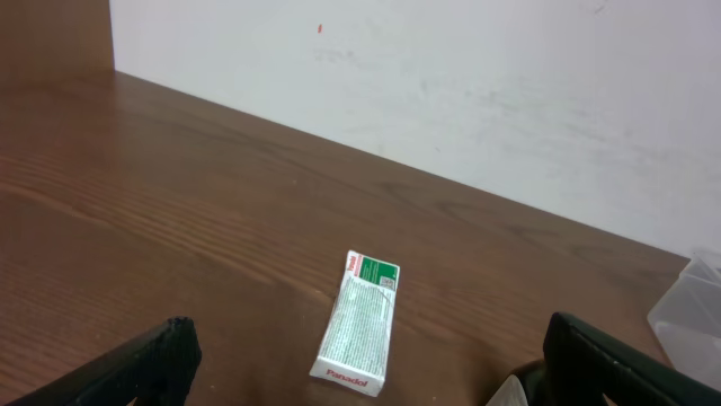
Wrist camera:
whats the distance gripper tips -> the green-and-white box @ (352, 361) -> ~17.4cm
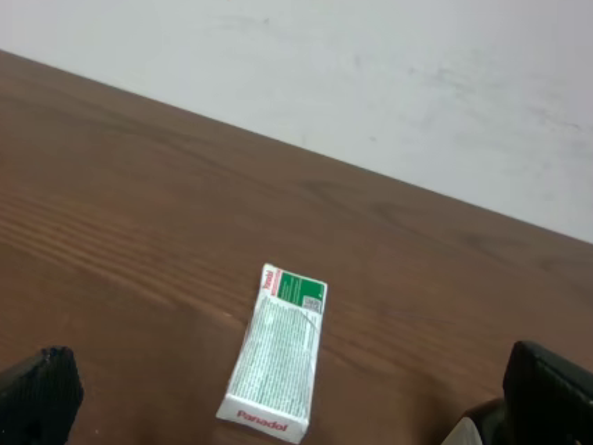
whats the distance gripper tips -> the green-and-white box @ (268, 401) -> ~17.2cm
